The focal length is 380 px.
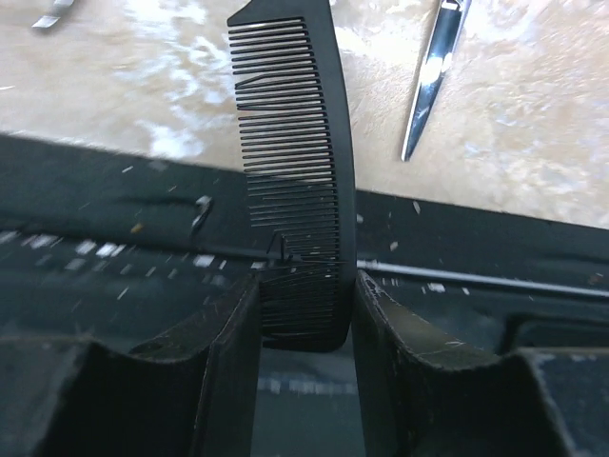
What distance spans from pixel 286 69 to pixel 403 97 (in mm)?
64

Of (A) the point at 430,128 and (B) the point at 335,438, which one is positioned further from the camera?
(B) the point at 335,438

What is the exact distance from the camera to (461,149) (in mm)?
170

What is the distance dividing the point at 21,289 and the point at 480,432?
7.41 inches

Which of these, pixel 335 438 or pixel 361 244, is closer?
pixel 361 244

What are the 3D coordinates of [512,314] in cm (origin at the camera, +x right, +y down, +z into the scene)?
(10.6, 4.3, 19.7)

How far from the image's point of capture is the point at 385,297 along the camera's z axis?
112mm

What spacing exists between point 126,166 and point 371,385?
0.130 metres

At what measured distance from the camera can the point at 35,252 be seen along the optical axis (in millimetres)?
158

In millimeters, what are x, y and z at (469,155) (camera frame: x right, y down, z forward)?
(73, -36, 172)

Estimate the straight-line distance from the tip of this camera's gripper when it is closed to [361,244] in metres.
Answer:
0.041

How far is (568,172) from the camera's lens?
181 millimetres

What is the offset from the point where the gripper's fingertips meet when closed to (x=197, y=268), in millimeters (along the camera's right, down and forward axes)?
(-51, -3, 21)

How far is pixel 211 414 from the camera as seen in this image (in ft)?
0.218

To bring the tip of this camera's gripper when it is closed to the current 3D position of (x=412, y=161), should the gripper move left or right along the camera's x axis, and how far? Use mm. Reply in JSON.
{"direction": "right", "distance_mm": 47}

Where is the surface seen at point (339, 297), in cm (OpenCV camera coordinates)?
(0.9, 2.2, 13.2)

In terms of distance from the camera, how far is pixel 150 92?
0.148 m

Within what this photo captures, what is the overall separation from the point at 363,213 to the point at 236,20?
95 mm

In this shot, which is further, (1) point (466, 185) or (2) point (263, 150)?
(1) point (466, 185)

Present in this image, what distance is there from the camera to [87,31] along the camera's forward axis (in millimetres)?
139

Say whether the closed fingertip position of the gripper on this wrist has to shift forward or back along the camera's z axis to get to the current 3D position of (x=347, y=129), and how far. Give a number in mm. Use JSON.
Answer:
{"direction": "back", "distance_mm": 29}

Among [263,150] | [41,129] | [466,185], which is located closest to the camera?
[263,150]

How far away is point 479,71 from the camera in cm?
16.1

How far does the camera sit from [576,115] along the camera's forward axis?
0.172m

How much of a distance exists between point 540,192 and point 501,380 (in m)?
0.175

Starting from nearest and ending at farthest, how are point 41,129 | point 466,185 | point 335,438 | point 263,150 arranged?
1. point 263,150
2. point 41,129
3. point 466,185
4. point 335,438

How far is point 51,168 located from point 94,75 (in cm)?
4.3
